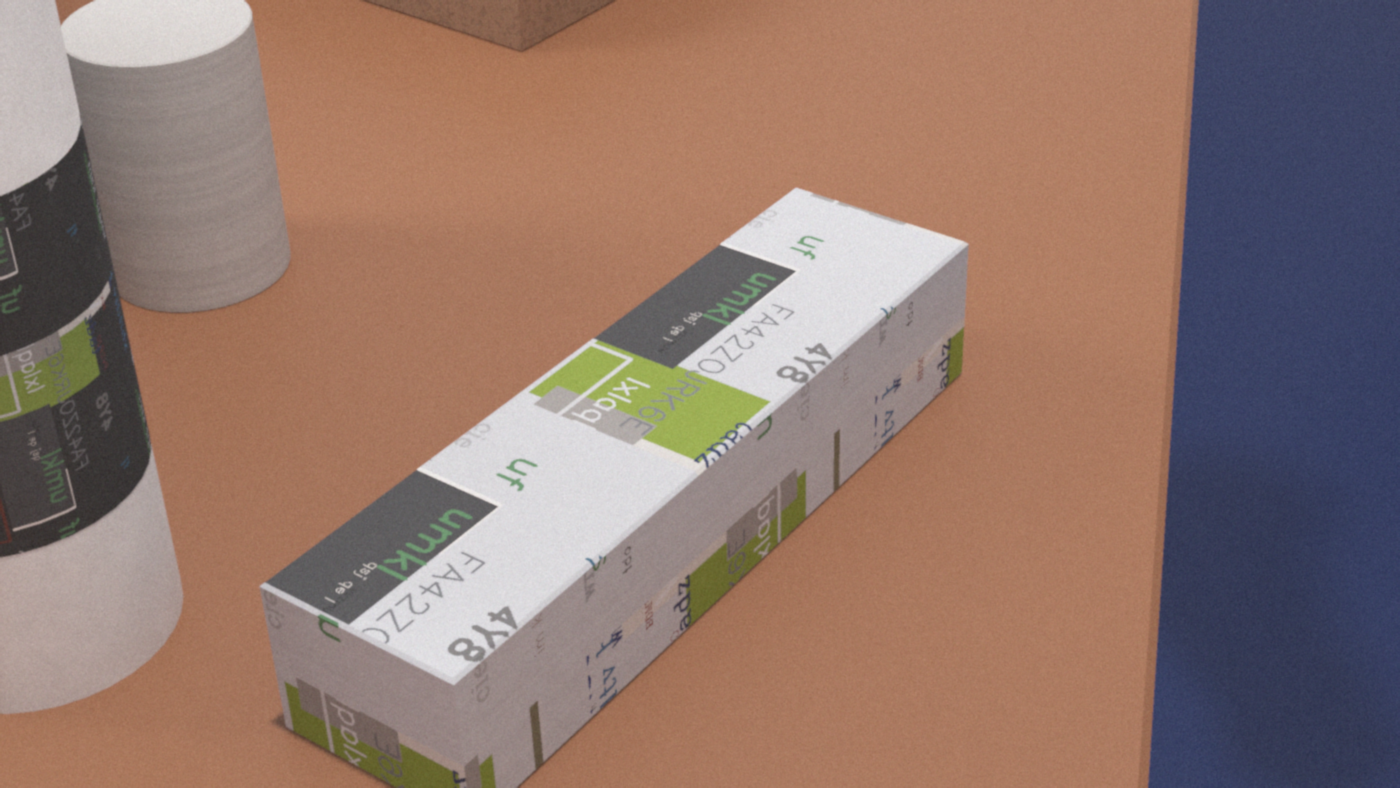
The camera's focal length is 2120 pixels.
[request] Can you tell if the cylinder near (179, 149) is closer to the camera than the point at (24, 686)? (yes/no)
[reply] no
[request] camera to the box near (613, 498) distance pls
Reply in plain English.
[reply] The distance between the lens and the box near (613, 498) is 42.3 centimetres.
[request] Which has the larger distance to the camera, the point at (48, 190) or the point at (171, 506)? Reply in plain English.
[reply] Ranking the point at (48, 190) and the point at (171, 506) by depth, the farther comes out as the point at (171, 506).
